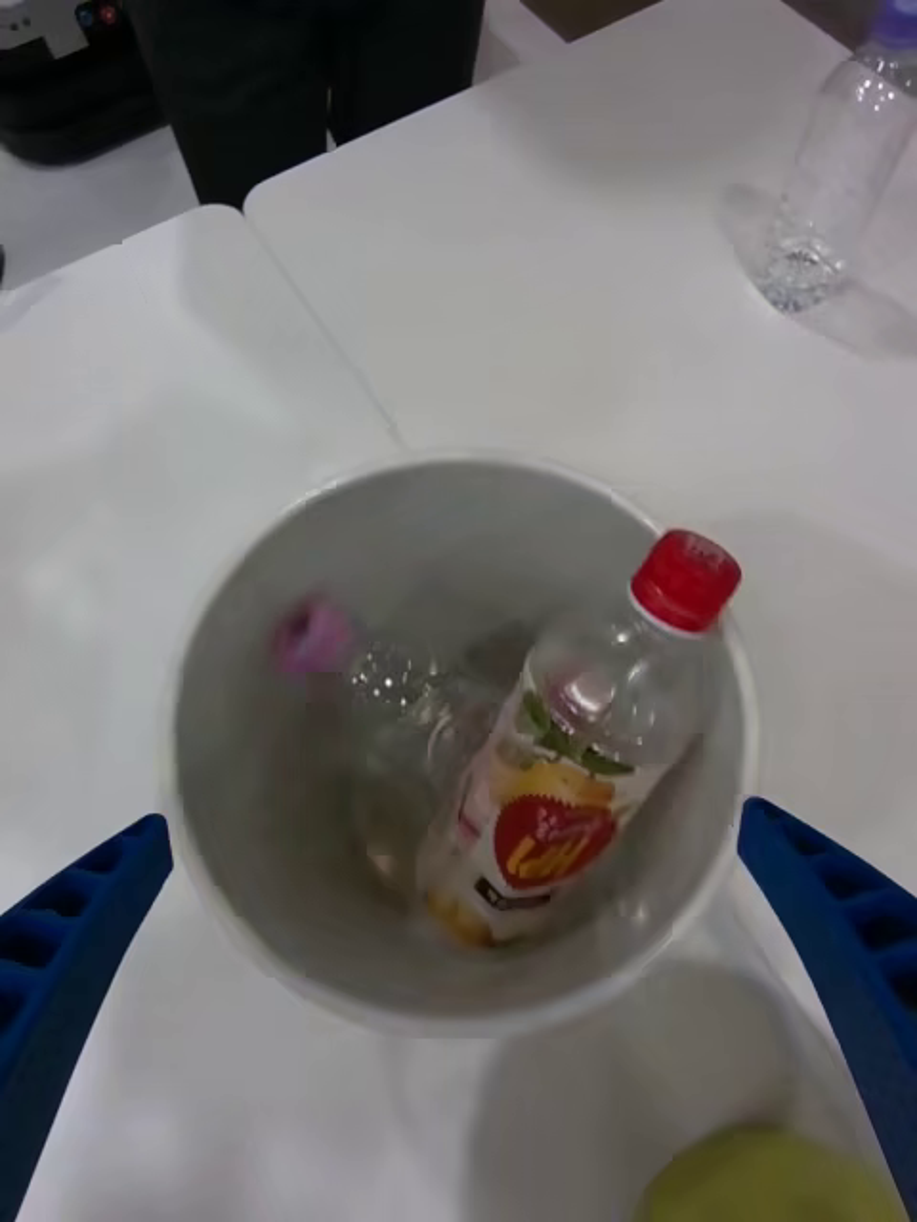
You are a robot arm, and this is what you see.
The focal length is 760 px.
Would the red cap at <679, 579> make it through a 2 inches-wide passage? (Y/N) Y
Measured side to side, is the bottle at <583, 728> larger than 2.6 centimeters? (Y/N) Y
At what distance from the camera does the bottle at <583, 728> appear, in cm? Looks like 27.3 centimeters.
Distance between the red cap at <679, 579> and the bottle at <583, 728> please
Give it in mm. It's about 65 millimeters.
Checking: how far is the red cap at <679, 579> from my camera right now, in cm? Roughly 24.7 centimeters from the viewpoint.
